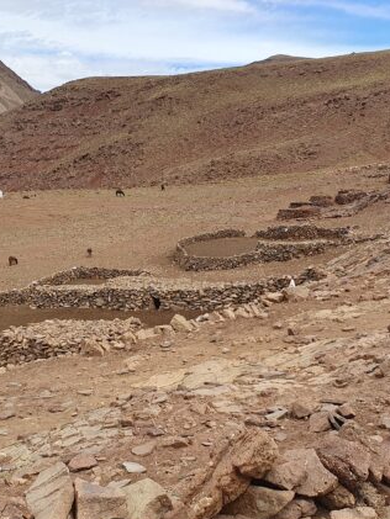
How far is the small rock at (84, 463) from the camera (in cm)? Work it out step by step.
Opposite edges: (67, 465), (97, 459)
Physical size ~ 26.8 cm
Size in the image = sqrt((97 - 67)**2 + (465 - 459)**2) = 31 px
Focal length ~ 600 px
Depth = focal length * physical size / size in the image = 600 * 26.8 / 31 = 518.7 cm
